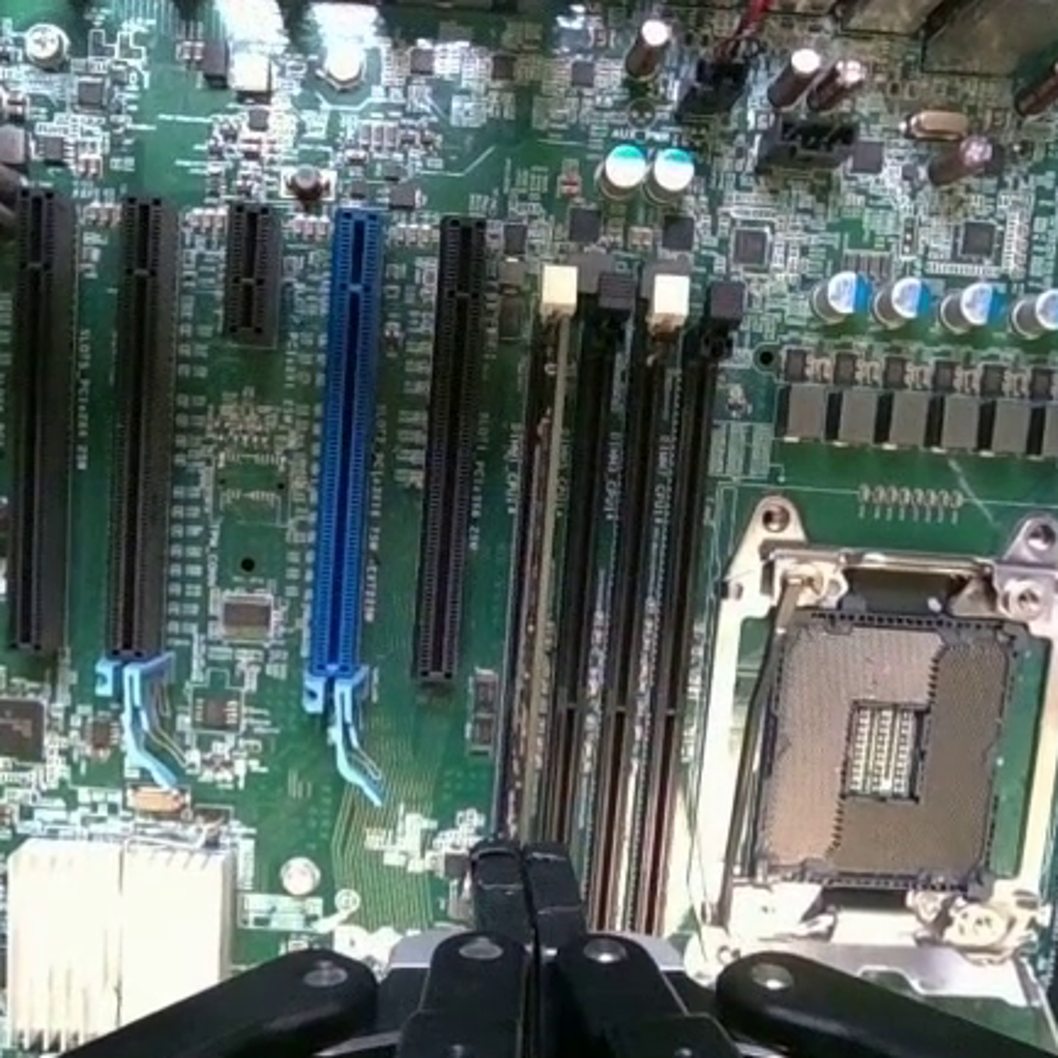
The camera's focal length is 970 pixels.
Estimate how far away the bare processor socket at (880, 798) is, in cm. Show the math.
Real span: about 8.1 cm
Edges: (870, 938), (899, 554)
Apparent span = sqrt((899 - 870)^2 + (938 - 554)^2) = 385 px
Depth = focal length * real span / apparent span = 970 * 8.1 / 385 = 20.4 cm
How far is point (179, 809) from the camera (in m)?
0.20
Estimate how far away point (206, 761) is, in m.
0.20
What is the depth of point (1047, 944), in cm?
20.7
